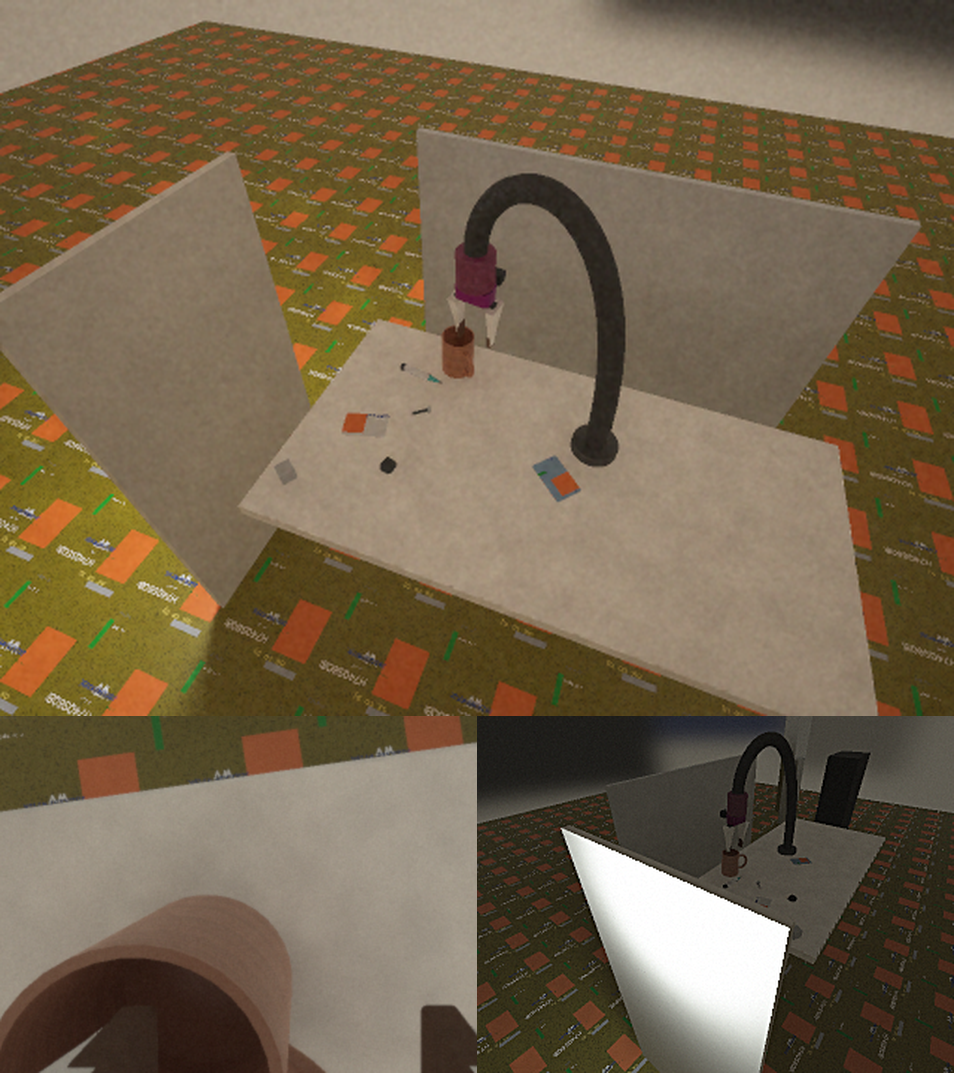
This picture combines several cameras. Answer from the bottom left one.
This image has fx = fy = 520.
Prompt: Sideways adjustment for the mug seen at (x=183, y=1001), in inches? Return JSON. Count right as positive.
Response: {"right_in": -1.8}

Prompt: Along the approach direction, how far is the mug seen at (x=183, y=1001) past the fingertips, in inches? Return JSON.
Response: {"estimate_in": 3.4}

